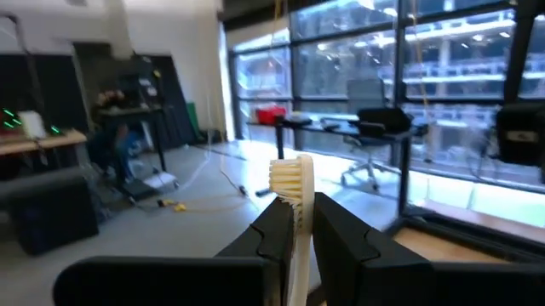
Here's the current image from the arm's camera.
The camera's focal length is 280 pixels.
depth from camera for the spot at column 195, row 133 5218 millimetres
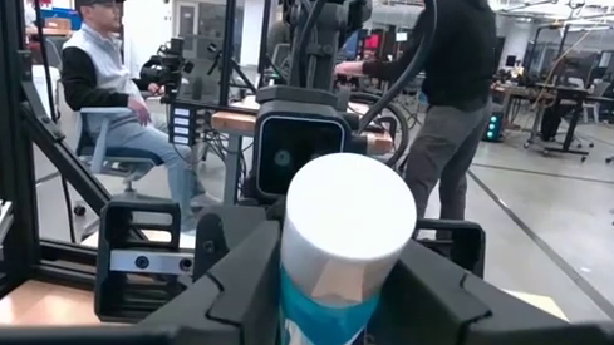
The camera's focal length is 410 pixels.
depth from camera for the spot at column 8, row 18 433 millimetres
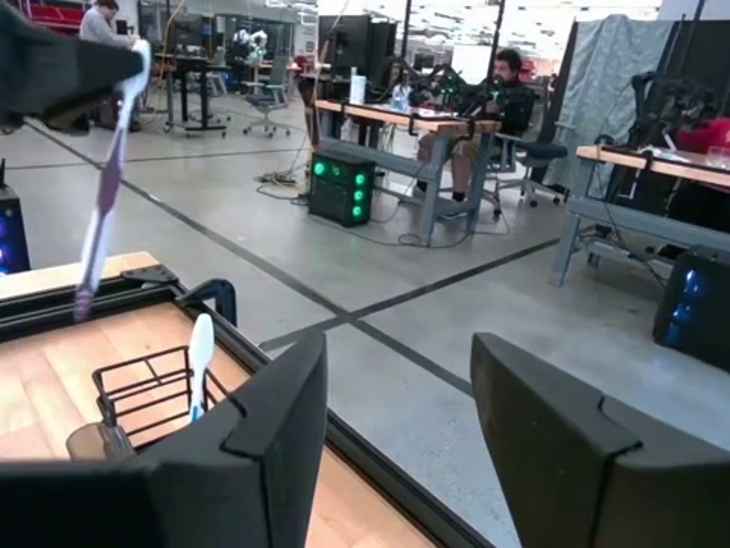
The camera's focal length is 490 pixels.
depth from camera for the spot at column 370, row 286 2738 millimetres
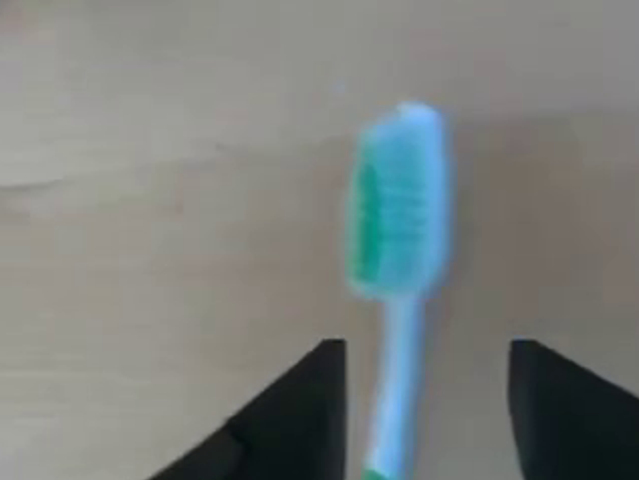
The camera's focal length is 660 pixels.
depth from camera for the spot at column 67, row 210 133 millimetres
